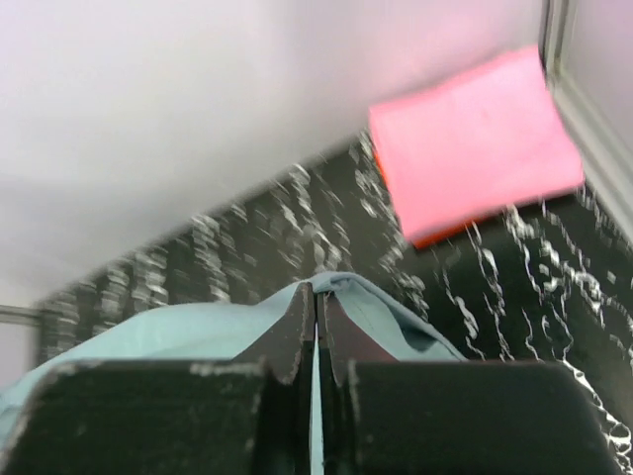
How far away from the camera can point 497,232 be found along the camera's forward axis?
524mm

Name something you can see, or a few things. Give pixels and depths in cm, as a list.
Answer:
- folded pink t-shirt (470, 139): 53.1 cm

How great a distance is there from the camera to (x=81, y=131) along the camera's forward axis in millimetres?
509

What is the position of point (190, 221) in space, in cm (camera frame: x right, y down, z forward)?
(-25.9, -4.1, 77.0)

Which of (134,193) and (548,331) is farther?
(134,193)

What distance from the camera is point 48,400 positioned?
0.106 feet

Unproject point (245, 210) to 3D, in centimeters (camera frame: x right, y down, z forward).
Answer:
(-14.0, -5.9, 72.8)

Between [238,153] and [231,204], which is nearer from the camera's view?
[238,153]

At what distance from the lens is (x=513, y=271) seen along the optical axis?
500mm

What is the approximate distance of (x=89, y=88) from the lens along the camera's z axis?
459 millimetres

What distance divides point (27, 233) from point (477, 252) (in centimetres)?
73.8

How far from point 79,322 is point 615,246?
0.96m

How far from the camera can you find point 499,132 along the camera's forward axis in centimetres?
51.7

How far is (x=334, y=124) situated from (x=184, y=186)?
0.28m

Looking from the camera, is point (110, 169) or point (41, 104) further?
point (110, 169)

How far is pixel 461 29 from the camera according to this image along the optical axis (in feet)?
1.70

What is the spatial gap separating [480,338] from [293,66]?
0.43 metres

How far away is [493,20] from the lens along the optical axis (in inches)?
20.41
